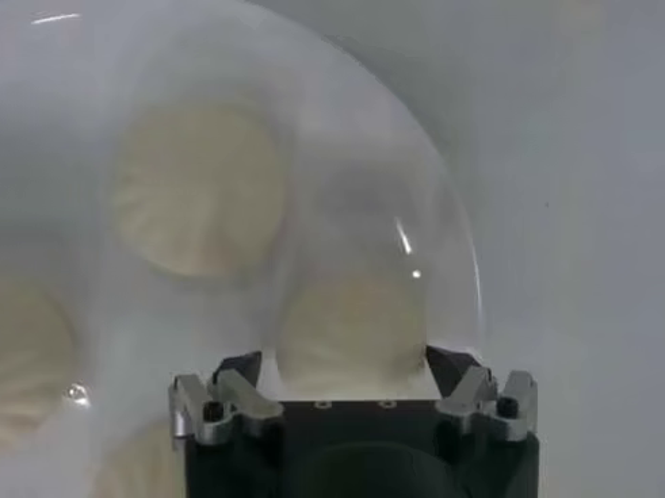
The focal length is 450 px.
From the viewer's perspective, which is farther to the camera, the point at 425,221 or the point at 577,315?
the point at 577,315

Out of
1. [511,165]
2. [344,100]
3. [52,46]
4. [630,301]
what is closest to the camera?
[52,46]

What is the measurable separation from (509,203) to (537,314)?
0.243ft

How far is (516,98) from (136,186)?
8.99 inches

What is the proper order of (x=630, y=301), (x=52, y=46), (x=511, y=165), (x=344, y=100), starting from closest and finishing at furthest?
(x=52, y=46) < (x=344, y=100) < (x=511, y=165) < (x=630, y=301)

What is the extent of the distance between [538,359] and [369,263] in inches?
5.40

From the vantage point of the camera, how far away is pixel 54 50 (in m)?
0.193

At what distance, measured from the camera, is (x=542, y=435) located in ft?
0.963

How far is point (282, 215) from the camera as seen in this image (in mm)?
231

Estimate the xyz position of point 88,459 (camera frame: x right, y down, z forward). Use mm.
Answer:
(-118, 101, 209)

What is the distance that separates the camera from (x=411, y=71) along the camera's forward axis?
256 millimetres

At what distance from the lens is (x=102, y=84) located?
20.1cm

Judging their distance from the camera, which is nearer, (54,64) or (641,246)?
(54,64)

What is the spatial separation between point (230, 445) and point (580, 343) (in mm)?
258

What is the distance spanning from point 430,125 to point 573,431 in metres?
0.228

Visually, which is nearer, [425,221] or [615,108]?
[425,221]

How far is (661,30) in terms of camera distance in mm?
316

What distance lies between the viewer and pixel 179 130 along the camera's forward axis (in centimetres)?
21.3

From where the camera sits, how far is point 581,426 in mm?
305

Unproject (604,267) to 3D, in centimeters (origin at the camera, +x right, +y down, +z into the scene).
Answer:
(18.7, 1.3, 30.8)

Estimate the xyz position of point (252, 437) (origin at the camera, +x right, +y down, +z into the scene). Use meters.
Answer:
(-0.026, 0.061, 0.143)

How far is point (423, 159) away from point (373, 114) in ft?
0.124

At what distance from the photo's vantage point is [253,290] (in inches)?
9.27
